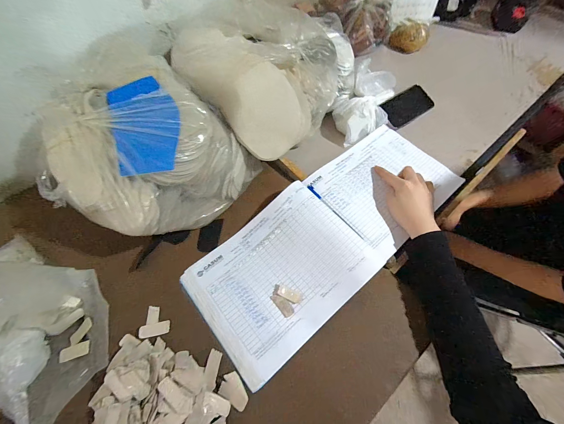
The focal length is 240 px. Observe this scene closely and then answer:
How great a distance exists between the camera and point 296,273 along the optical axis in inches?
16.02

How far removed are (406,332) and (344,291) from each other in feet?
0.37

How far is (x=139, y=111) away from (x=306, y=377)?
445 millimetres

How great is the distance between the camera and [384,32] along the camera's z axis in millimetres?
661

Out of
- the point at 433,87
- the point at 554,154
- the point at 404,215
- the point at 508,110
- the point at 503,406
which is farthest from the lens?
the point at 554,154

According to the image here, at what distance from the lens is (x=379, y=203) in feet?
1.52

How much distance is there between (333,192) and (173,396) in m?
0.40

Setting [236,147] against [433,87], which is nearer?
[236,147]

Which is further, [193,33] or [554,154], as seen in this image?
[554,154]

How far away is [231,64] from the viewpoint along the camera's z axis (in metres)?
0.36

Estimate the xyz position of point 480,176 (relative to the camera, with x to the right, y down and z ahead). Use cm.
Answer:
(53.4, -9.5, 65.4)

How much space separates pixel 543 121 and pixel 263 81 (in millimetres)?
1374

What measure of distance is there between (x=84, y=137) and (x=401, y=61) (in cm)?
79.1

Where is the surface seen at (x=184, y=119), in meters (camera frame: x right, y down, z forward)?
(-0.134, -0.126, 0.333)

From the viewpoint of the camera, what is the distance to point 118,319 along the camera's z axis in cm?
35.9

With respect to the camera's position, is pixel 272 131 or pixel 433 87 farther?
pixel 433 87

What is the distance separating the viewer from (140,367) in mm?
336

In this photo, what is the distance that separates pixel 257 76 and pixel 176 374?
440mm

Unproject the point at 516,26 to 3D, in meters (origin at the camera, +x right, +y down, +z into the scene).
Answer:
(0.702, -0.556, 0.728)

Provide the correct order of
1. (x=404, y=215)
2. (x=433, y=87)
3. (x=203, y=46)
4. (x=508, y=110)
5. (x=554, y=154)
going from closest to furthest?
(x=203, y=46) → (x=404, y=215) → (x=508, y=110) → (x=433, y=87) → (x=554, y=154)

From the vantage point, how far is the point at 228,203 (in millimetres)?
451

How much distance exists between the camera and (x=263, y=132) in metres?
0.40

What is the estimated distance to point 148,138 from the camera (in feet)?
1.05
